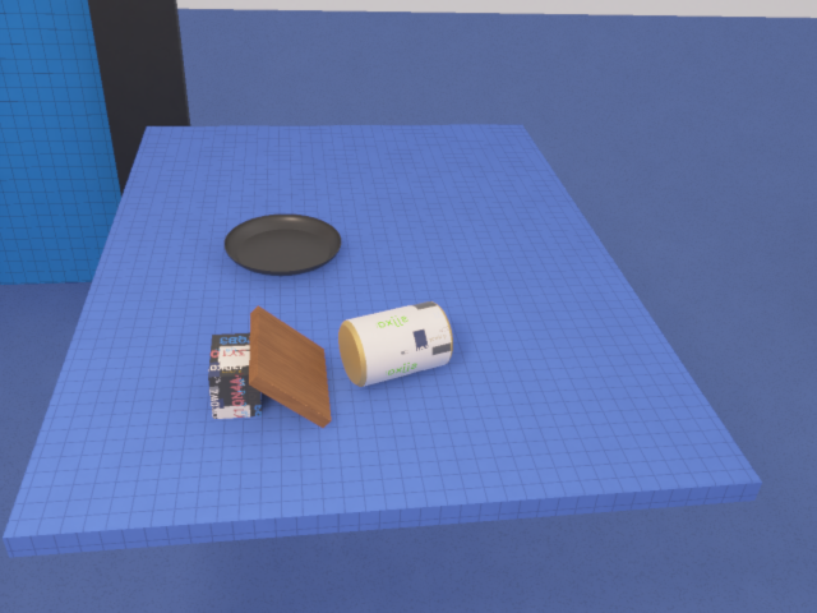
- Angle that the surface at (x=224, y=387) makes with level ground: 90 deg
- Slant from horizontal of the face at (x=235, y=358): 0 deg
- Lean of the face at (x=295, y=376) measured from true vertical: 48 deg
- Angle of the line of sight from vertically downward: 56 deg
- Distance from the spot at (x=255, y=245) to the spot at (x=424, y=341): 36.4 cm
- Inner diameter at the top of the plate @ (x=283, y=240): 15.7 cm
